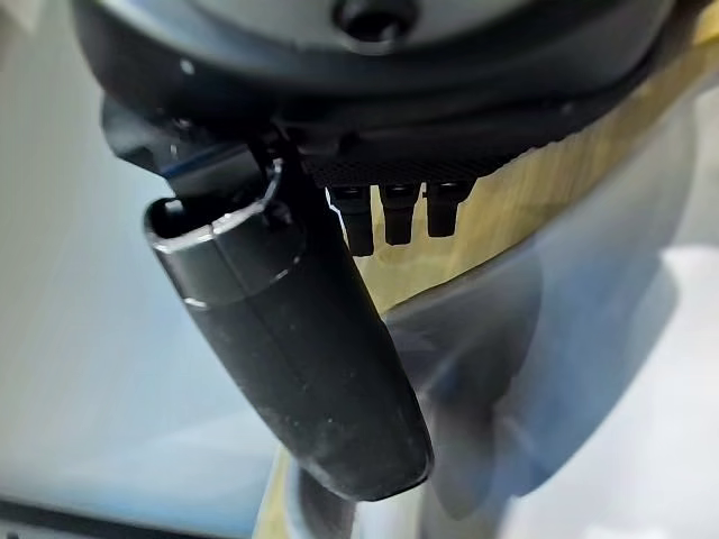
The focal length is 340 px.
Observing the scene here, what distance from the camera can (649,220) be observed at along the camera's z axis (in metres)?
0.113

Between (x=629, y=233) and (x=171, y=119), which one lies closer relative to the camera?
(x=171, y=119)

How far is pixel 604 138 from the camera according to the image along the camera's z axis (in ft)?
0.444

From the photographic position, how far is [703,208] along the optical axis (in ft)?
0.315

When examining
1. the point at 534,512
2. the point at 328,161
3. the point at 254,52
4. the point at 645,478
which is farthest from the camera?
the point at 534,512

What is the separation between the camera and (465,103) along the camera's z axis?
49 millimetres

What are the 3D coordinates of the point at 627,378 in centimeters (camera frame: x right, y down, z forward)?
(8.8, 3.3, 11.0)

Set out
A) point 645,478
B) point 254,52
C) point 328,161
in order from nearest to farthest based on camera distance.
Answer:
point 254,52 < point 328,161 < point 645,478

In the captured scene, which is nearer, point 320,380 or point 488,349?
point 320,380

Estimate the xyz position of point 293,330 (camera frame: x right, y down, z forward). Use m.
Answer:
(-0.012, 0.009, 0.061)

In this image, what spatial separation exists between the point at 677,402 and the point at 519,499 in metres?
0.072

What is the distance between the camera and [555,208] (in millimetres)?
159

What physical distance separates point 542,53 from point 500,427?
0.143m

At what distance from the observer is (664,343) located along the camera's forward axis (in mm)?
104

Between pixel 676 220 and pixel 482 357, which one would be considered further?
pixel 482 357

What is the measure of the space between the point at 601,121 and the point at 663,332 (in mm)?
84

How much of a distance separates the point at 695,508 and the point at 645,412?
1.08 inches

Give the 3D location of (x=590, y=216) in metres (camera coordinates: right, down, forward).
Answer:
(0.091, -0.025, 0.133)

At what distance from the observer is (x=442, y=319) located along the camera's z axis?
14.7 centimetres

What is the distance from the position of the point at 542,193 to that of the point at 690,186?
67 millimetres

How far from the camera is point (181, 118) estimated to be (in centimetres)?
5.0

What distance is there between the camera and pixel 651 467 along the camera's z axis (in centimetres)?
9.1

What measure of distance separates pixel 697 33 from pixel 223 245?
0.458 feet
